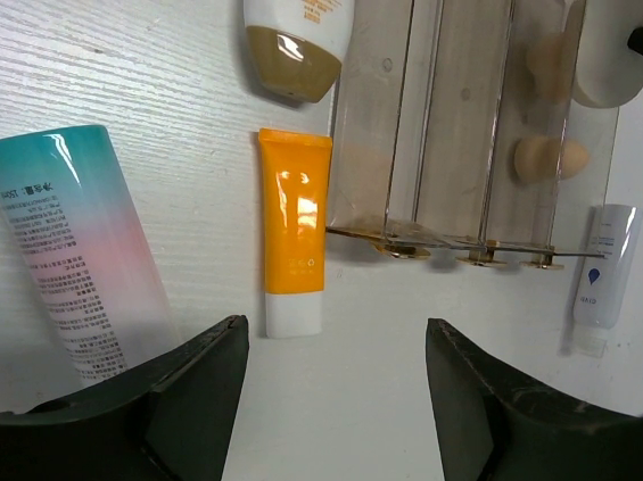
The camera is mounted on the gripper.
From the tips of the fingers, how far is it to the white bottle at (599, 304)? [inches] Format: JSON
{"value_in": 16.0}
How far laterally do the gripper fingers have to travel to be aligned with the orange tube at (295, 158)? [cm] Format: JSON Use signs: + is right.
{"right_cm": -2.6}
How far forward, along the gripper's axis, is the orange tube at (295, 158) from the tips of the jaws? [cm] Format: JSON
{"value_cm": 12.5}
